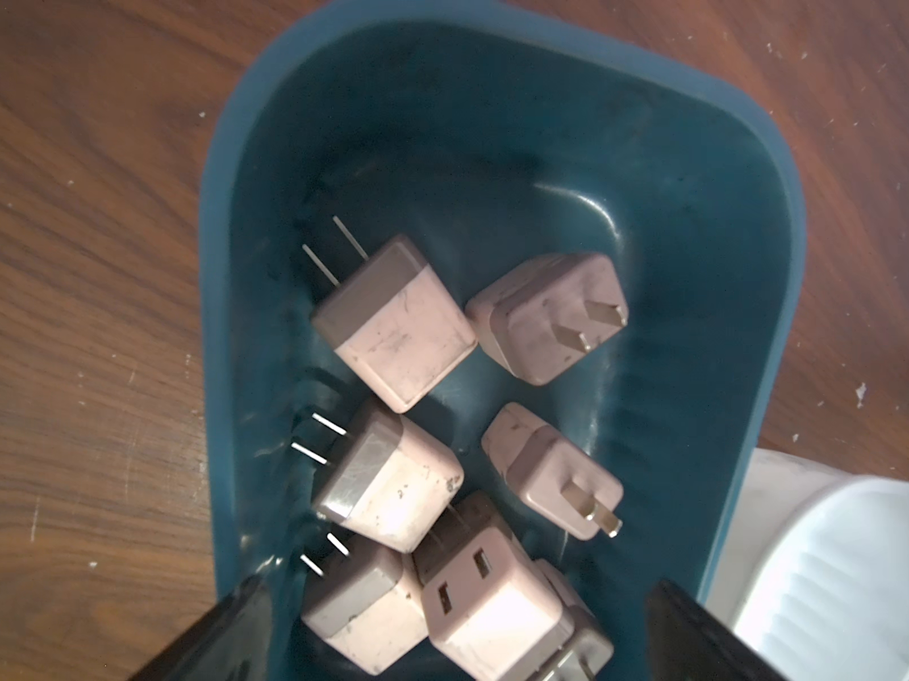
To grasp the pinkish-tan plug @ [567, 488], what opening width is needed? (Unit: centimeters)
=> 2.6 centimeters
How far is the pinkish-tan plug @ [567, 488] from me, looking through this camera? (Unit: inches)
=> 5.2 inches
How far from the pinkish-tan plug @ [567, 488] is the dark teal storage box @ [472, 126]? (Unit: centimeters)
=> 11.6 centimeters
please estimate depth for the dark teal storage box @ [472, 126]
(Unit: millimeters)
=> 121 millimeters
